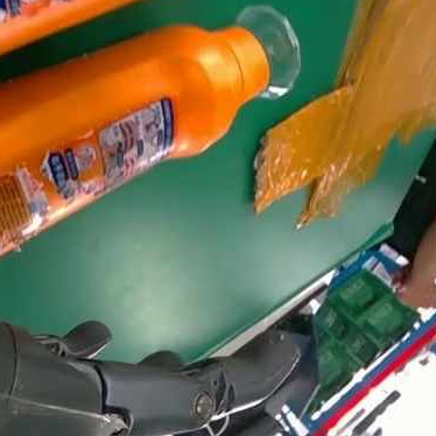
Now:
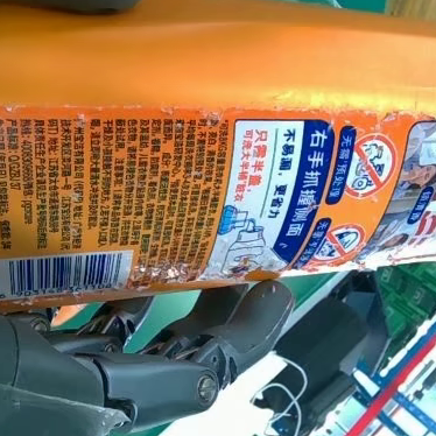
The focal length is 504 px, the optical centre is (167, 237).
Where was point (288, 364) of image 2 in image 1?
hidden
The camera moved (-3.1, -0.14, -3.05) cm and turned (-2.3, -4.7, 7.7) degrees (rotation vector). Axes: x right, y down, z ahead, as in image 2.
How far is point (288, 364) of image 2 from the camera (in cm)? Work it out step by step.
In image 1: hidden, so can't triangulate
Depth by eye ≈ 86.9 cm
